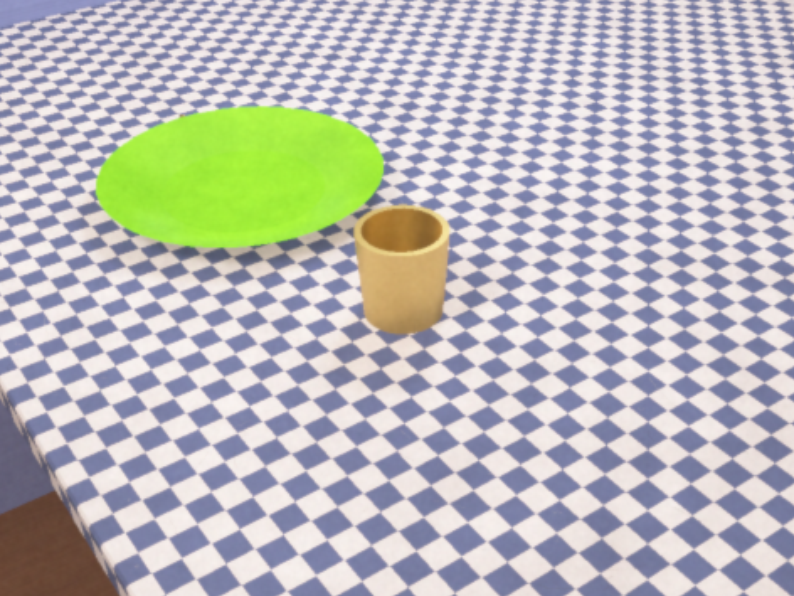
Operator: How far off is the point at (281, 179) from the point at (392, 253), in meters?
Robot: 0.26 metres
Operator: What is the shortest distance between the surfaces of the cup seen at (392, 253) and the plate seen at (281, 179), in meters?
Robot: 0.07 metres
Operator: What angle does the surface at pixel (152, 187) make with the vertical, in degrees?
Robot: 72 degrees
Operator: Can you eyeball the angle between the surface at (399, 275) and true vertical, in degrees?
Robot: 3 degrees
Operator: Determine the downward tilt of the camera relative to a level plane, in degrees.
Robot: 36 degrees
